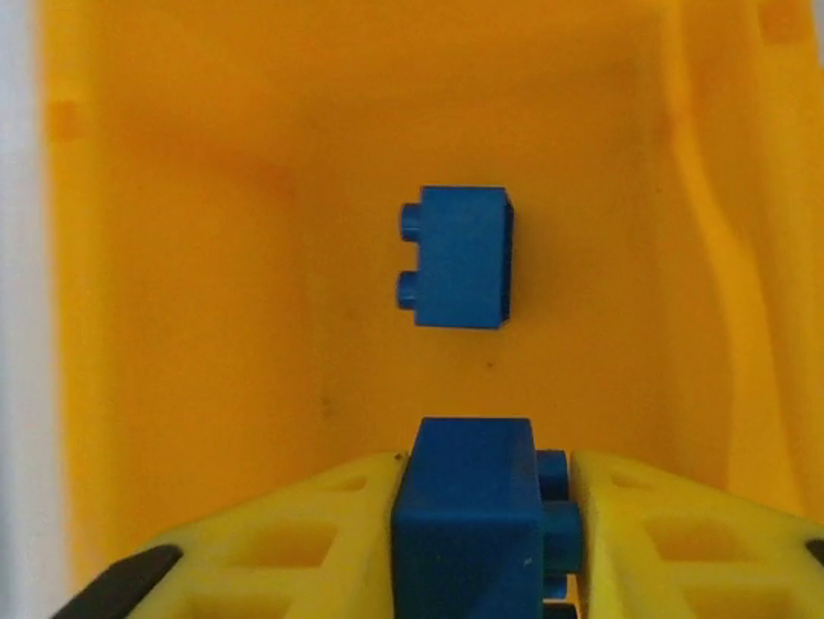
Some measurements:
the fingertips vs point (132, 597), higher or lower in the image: higher
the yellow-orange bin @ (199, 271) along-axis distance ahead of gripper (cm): 3.8
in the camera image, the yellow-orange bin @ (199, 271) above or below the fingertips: above
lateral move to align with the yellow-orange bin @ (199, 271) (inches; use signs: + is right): -2.3
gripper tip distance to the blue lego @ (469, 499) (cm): 1.8
